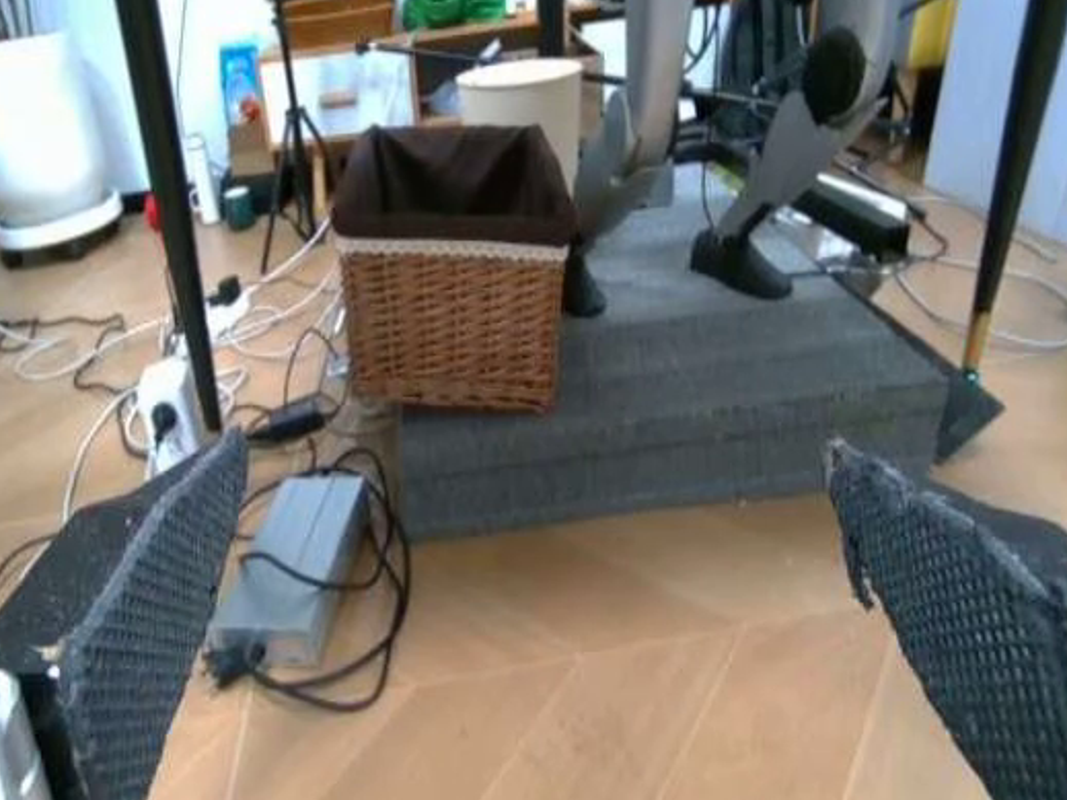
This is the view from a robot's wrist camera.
Lengthwise, the wicker basket @ [453, 323] comes in at around 29.2 cm.
The depth of the power strip @ [278, 613] is 84.2 cm.
Relative to the camera, the wicker basket @ [453, 323] sits at a depth of 91.8 cm.
Going straight from the wicker basket @ [453, 323] to the power strip @ [278, 613] covers 36.8 cm.
